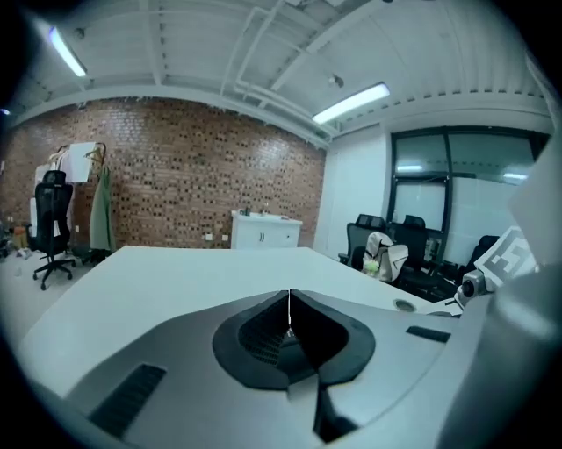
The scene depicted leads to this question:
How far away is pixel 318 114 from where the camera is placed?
1.621 m

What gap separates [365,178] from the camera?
1.938m

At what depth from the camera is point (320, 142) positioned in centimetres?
243.3

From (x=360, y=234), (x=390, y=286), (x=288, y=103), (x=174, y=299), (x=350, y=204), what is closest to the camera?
(x=174, y=299)

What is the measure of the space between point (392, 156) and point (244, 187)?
2523 mm

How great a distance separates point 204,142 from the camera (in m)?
1.548

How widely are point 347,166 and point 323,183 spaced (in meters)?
0.640

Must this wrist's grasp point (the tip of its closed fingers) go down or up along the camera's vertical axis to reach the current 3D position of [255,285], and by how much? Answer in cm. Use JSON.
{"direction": "down", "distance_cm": 9.4}

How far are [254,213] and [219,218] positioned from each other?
0.550 metres

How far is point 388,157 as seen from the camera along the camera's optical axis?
1.682 meters

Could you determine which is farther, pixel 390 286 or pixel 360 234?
pixel 360 234

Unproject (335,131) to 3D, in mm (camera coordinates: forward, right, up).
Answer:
(2147, 942, 1777)

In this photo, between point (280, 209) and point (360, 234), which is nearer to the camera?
point (360, 234)

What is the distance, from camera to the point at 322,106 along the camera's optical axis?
5.817ft

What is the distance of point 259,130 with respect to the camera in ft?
6.258

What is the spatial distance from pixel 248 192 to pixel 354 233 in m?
1.610

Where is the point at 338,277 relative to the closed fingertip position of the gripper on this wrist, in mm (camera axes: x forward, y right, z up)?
(284, 162, -116)

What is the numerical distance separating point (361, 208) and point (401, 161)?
3.615ft

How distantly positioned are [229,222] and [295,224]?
3.302ft

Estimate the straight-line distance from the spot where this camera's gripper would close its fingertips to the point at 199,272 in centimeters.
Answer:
31.1

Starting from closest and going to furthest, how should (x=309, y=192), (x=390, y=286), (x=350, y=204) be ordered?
(x=390, y=286) < (x=350, y=204) < (x=309, y=192)

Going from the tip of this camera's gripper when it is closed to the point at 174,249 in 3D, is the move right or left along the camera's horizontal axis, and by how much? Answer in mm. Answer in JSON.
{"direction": "left", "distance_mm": 399}

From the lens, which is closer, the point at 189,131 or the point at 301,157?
the point at 189,131

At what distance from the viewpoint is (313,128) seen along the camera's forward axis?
2.358 metres

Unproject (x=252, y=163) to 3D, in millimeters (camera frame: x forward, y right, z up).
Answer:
(1964, -521, 976)

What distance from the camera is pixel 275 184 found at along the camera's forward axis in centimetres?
222.4

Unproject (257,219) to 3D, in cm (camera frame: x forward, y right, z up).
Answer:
(166.3, -35.1, 6.7)
